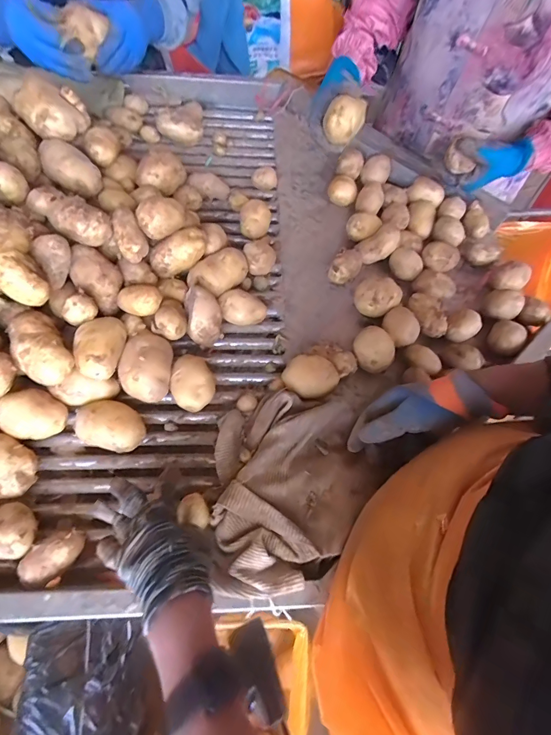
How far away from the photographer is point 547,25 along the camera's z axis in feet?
1.99

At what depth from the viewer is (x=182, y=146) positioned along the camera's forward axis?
844 mm

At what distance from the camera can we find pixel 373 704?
1.089 ft

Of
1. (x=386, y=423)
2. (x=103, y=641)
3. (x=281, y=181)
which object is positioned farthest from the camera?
(x=281, y=181)

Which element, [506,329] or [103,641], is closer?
[103,641]

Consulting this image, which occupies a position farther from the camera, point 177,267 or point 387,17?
point 387,17

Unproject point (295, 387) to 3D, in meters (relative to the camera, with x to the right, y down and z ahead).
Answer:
(0.028, 0.029, 0.533)

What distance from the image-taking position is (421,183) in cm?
76.1

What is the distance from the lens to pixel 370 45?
72.0 centimetres

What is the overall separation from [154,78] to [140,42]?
0.15 meters

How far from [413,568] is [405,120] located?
84.2 centimetres

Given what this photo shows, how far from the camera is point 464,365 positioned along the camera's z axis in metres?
0.58

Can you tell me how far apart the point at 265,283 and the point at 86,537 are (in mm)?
457

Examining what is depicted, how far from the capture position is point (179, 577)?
33.2 centimetres

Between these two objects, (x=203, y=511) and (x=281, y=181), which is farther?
(x=281, y=181)

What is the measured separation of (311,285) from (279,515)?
40.7 centimetres

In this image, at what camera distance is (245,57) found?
6.545ft

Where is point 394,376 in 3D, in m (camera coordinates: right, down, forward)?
(0.188, 0.014, 0.597)

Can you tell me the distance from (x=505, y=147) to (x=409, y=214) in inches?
6.93

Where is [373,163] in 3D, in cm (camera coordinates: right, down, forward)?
(19.6, -40.7, 75.3)

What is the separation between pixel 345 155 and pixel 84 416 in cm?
69.4

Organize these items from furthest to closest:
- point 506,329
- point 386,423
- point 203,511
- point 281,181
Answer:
1. point 281,181
2. point 506,329
3. point 203,511
4. point 386,423

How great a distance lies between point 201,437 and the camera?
0.53 m
